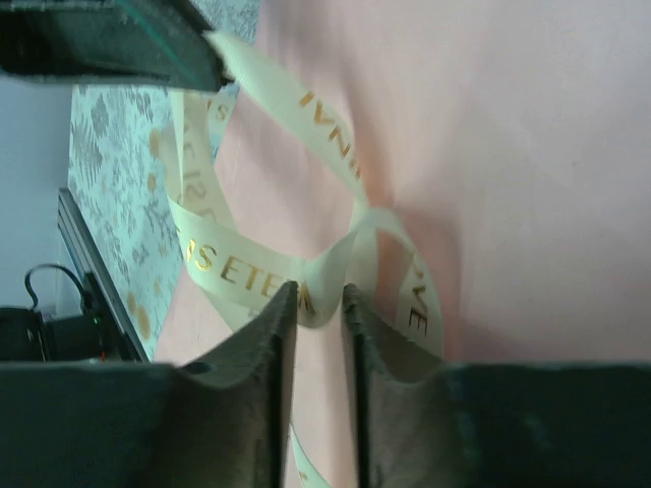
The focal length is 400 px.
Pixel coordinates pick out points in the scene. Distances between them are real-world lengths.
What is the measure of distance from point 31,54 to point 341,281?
135 millimetres

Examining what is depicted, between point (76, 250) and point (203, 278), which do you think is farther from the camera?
point (76, 250)

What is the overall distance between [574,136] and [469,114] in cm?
3.4

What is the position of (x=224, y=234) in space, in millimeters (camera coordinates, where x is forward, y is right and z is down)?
(145, -36, -4)

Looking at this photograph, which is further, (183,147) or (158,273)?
(158,273)

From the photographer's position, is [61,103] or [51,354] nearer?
[51,354]

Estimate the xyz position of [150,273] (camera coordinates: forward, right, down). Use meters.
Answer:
(0.415, -0.182, 0.030)

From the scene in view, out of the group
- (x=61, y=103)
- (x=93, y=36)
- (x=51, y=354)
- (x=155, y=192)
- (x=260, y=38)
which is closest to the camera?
(x=93, y=36)

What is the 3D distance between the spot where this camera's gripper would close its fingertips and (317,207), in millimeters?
47

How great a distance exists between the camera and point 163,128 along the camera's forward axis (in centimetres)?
35.4

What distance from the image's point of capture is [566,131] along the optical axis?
0.118 metres

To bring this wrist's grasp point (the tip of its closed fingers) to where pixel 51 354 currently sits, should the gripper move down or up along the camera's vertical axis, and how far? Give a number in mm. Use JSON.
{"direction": "down", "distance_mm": 114}

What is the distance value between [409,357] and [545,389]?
0.165 feet

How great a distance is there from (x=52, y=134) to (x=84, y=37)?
2.092ft

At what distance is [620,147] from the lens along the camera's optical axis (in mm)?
109

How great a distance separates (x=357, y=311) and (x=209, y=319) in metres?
0.138

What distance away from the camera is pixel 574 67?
116 millimetres

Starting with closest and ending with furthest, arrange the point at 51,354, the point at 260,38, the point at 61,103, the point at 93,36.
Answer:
the point at 93,36
the point at 260,38
the point at 51,354
the point at 61,103

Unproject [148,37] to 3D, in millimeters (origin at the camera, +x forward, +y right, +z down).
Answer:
(122, -54, -64)

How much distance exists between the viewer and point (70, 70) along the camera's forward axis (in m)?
0.137

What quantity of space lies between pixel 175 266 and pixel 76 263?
0.395m

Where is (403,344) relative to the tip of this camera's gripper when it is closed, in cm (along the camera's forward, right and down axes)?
(-5.9, 2.0, 0.5)

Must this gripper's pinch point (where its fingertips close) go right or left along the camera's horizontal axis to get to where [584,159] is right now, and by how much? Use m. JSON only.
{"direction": "right", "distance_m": 0.078}

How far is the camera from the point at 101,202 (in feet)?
1.720

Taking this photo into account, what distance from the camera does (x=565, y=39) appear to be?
117 mm

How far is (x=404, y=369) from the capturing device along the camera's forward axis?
7.4cm

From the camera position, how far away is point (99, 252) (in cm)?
55.2
